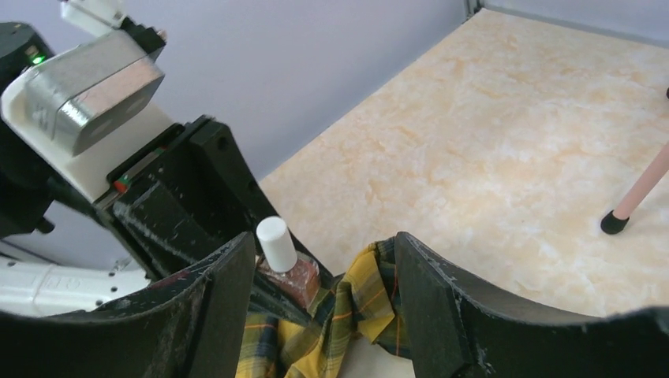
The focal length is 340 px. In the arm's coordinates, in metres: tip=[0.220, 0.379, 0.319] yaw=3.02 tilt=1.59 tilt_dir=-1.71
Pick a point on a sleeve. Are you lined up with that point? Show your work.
Sleeve: pixel (371, 299)
Going straight down, the gripper lands: below the picture
Offset right in the picture ≈ -0.052 m
Offset up in the picture ≈ 0.080 m
Picture right, in the arm's axes = (cos(yaw), sin(yaw)) = (cos(3.02), sin(3.02)) = (-0.993, 0.121)
Picture up, in the arm's axes = (-sin(yaw), cos(yaw)) = (-0.121, -0.993)
Move = offset right × picture right + offset up × picture up = -0.052 × (-0.993, 0.121) + 0.080 × (-0.121, -0.993) = (0.042, -0.086) m
Goal = tip + move = (0.220, 0.379) + (0.042, -0.086) = (0.262, 0.293) m
Distance to move = √(0.042² + (-0.086)²) = 0.096 m
Lined up (within 0.02 m)? 0.096 ≥ 0.02, so no
